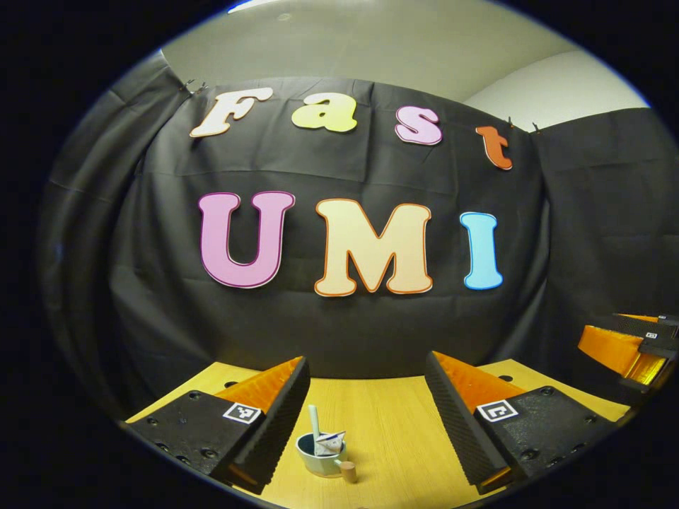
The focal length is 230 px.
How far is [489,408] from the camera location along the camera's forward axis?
55mm

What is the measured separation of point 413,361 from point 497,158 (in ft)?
3.123

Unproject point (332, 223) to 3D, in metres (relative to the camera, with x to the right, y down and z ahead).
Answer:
(-0.020, -0.097, 0.613)

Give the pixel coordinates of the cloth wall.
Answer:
(355, 332)

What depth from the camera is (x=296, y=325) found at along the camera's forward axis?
23.67 inches

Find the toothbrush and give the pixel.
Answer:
[314,421]

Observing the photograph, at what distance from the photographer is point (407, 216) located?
63.5 cm

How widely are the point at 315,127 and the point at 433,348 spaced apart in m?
0.931

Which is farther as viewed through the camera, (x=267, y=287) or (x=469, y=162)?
(x=469, y=162)

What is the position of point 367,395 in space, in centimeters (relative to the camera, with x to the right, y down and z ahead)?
(6.3, 44.8, 51.7)

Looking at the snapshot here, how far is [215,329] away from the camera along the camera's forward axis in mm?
572

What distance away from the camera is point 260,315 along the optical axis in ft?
1.930

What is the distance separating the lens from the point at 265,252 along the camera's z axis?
587 mm

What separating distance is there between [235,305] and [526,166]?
1303 millimetres

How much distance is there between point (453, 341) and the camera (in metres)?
0.622

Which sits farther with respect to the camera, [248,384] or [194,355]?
[194,355]

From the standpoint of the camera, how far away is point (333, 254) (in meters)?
0.610

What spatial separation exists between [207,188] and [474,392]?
30.22 inches

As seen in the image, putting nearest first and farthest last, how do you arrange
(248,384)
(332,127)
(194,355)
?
(248,384) → (194,355) → (332,127)
